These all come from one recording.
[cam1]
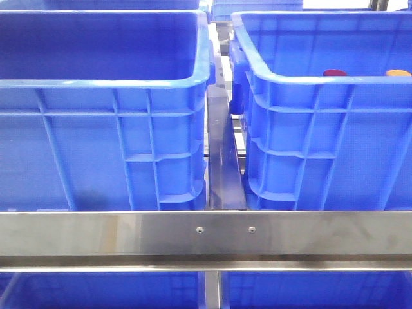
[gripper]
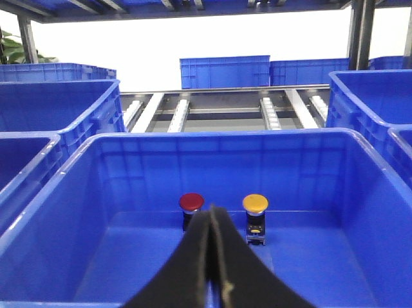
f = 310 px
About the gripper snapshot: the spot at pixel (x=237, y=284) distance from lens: 2.7 inches
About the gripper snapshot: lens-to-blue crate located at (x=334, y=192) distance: 20.8 inches
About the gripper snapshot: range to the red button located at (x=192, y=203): 18.9 inches
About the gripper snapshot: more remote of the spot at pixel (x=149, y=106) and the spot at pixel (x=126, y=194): the spot at pixel (x=149, y=106)
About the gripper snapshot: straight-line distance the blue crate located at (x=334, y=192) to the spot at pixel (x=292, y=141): 4.7 inches
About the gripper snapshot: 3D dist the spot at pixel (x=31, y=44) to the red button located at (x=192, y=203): 78.4 inches
